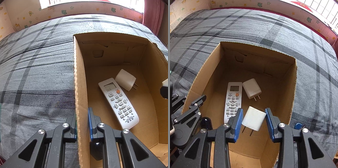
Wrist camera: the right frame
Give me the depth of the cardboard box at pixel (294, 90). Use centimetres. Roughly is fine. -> approx. 14cm
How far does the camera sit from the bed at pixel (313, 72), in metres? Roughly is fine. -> approx. 0.31m
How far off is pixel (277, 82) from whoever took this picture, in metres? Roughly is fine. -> approx. 0.27m
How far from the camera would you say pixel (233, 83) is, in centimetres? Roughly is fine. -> approx. 25cm
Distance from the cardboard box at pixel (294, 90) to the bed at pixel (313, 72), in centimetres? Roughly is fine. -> approx. 29cm
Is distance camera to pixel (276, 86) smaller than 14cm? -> no
